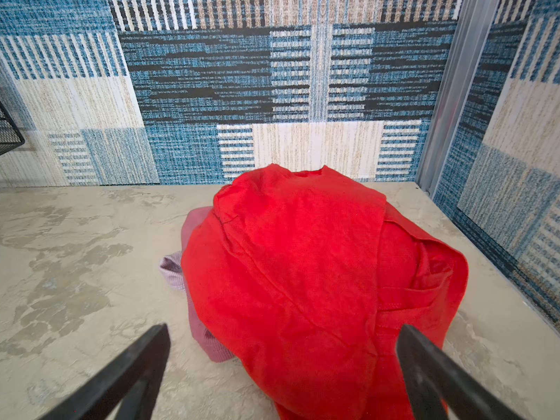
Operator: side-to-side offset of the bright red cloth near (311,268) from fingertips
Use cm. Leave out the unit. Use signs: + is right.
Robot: 2.7
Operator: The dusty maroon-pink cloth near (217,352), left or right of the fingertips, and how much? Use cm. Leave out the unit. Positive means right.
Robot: -5.4
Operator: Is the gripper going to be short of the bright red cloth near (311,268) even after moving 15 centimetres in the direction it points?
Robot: No.
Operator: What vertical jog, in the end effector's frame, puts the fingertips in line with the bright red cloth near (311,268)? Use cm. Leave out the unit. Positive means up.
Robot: -5.2
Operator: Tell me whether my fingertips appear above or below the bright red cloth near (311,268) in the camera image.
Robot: Below.
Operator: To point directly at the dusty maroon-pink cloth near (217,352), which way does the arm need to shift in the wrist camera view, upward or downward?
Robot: down
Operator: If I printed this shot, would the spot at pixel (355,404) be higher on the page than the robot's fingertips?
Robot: No.
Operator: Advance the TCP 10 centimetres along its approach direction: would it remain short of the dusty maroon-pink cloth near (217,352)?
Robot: No.
